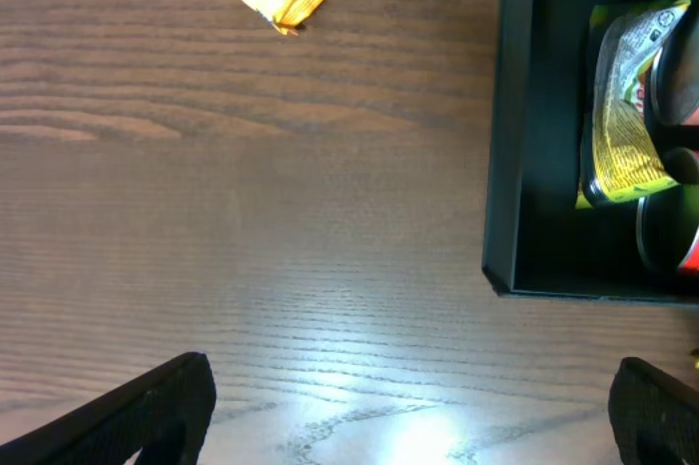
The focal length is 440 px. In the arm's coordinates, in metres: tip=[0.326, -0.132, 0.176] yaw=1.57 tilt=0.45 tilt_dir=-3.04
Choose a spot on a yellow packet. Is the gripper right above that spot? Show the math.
Yellow packet: at (288, 12)
Spot straight below the gripper: (420, 275)
Offset right in the picture ≈ -0.083 m
Offset up in the picture ≈ 0.162 m
Picture right, in the arm's axes = (cos(yaw), sin(yaw)) = (cos(1.57), sin(1.57)) = (0.001, 1.000)
Picture up, in the arm's axes = (-sin(yaw), cos(yaw)) = (-1.000, 0.001)
Move = offset right × picture right + offset up × picture up = -0.083 × (0.001, 1.000) + 0.162 × (-1.000, 0.001) = (-0.162, -0.083) m
Goal = tip + move = (0.326, -0.132) + (-0.162, -0.083) = (0.164, -0.215) m
Length of the move = √((-0.162)² + (-0.083)²) = 0.182 m
Lined up (within 0.02 m)? 0.182 ≥ 0.02, so no
